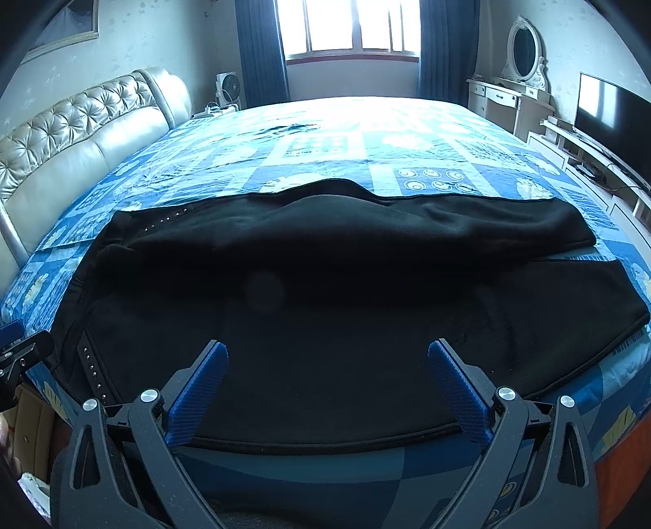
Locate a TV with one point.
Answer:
[610,114]

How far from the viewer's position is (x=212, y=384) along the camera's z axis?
0.09 m

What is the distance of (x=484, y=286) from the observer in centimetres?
21.9

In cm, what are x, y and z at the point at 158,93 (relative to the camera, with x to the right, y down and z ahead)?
(-109.3, -115.0, 99.1)

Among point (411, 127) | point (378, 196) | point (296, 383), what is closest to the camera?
point (296, 383)

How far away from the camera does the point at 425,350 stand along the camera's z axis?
18.1cm

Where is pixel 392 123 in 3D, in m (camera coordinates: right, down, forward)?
(0.209, -0.491, 0.694)

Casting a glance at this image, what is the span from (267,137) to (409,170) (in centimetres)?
46.0

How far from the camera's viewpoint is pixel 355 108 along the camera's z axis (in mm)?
918

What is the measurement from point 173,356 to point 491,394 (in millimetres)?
235

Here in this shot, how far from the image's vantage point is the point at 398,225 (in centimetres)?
22.8

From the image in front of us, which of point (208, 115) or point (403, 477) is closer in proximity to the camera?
point (403, 477)

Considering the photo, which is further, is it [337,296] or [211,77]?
[211,77]

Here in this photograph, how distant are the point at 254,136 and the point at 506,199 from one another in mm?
720

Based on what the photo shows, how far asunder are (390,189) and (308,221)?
0.19m

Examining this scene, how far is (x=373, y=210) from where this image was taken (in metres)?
0.25

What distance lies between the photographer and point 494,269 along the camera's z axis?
0.23 metres

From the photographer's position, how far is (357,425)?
0.477 ft
